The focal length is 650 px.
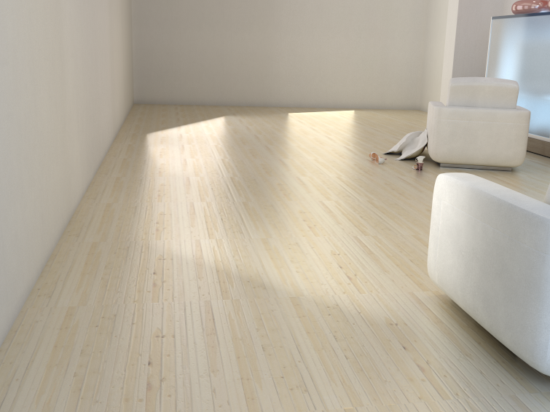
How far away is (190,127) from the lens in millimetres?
8517

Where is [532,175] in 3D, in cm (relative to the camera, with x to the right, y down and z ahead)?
(237, -28, 583)

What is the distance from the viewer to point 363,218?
13.5 ft

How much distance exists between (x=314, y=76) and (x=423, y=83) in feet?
6.95

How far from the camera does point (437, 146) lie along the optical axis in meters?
6.02

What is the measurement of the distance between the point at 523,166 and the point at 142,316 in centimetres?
490

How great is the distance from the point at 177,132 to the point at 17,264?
5.54 meters

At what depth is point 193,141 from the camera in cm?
728

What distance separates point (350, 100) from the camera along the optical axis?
40.3 feet

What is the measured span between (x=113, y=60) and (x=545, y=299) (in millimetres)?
6193

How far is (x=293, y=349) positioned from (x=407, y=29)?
10.8 meters

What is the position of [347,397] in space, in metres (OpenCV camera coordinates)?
(0.22, 0.59, 1.98)

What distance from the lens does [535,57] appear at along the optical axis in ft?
23.7

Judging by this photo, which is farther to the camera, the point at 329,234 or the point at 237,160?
the point at 237,160

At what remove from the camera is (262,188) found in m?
4.96

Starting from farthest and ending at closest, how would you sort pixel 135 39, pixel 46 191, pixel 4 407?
pixel 135 39 → pixel 46 191 → pixel 4 407

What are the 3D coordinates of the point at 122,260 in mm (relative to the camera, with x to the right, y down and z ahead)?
(-745, 266, 3211)

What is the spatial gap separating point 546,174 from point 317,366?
4.54 meters

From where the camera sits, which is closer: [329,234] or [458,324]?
[458,324]

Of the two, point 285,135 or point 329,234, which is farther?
point 285,135

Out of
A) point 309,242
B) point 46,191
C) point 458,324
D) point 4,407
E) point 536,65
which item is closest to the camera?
point 4,407

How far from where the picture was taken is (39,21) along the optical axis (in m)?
3.06

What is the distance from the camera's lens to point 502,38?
314 inches
